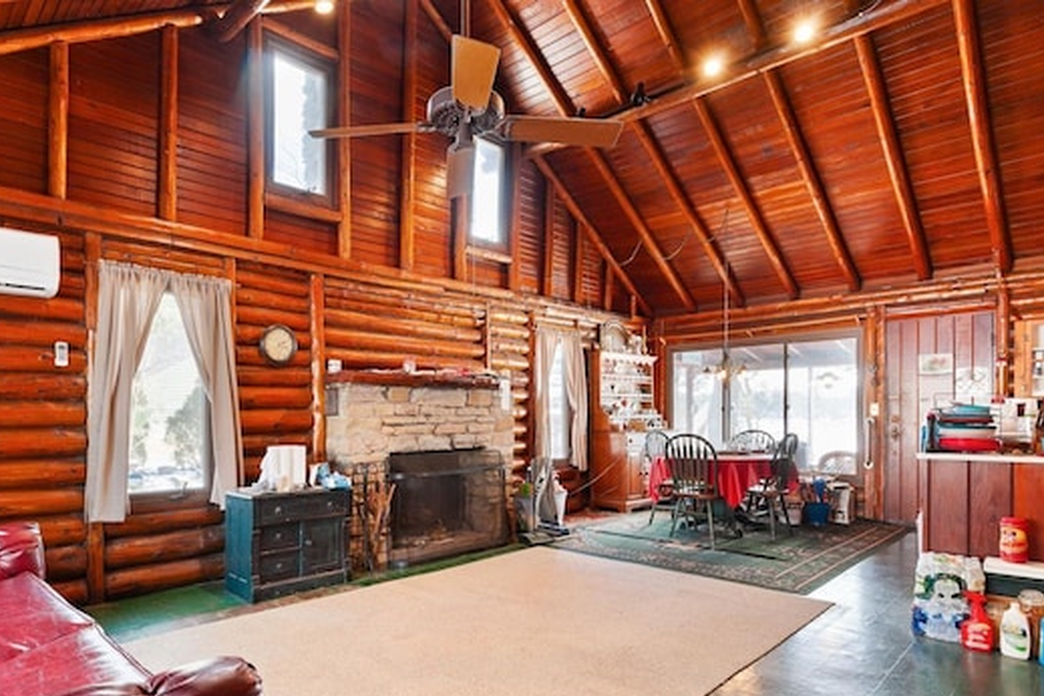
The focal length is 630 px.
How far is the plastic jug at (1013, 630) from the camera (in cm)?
352.0
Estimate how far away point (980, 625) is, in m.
3.654
